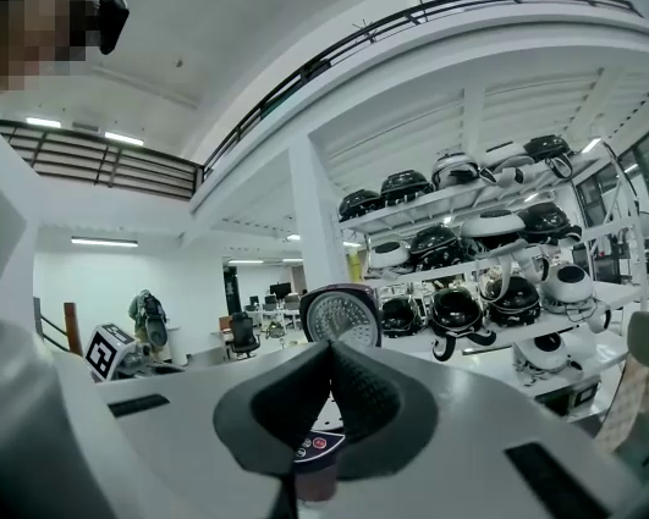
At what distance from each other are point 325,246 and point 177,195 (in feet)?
10.28

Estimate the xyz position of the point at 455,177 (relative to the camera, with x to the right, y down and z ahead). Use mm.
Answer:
(722, -450, 834)

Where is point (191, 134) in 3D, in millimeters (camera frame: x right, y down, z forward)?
(-3229, -2942, 3367)

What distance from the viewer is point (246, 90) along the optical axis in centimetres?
262.9

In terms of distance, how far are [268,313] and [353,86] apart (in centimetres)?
621.3

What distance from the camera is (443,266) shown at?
927 mm

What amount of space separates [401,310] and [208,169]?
12.748 feet

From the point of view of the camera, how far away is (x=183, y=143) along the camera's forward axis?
353.3cm

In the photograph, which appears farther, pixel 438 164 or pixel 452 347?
pixel 438 164

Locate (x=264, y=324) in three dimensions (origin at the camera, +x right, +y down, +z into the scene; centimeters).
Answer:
(-210.5, 228.1, 620.5)

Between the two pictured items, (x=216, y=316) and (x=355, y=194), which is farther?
(x=216, y=316)

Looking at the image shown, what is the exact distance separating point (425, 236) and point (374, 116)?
40.18 inches

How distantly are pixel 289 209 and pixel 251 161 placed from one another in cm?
169.6

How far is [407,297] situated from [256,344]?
3544 millimetres

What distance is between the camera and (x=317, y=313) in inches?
23.41

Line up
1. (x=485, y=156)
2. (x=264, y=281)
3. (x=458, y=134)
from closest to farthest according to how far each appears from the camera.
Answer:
(x=485, y=156), (x=458, y=134), (x=264, y=281)

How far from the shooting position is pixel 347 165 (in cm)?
229.0

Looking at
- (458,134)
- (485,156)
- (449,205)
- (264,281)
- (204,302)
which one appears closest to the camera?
(485,156)

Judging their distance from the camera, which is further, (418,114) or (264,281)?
(264,281)

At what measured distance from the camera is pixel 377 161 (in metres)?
2.27

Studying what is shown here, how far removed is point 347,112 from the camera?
1136 mm

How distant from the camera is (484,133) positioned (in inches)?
62.67

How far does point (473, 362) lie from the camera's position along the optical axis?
1.13m
